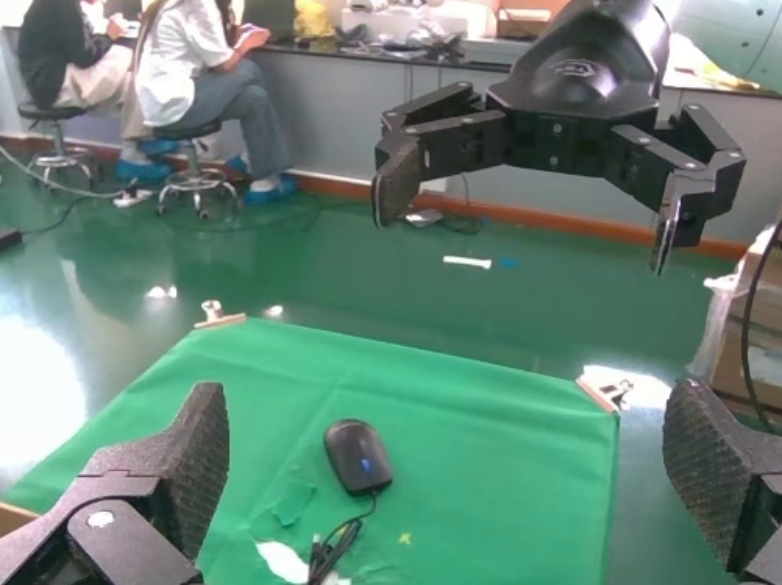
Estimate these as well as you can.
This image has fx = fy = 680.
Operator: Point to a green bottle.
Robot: not in this picture
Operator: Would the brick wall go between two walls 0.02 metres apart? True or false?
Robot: no brick wall in this image
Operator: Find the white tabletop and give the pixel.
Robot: no white tabletop in view
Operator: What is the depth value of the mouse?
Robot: approx. 0.698 metres
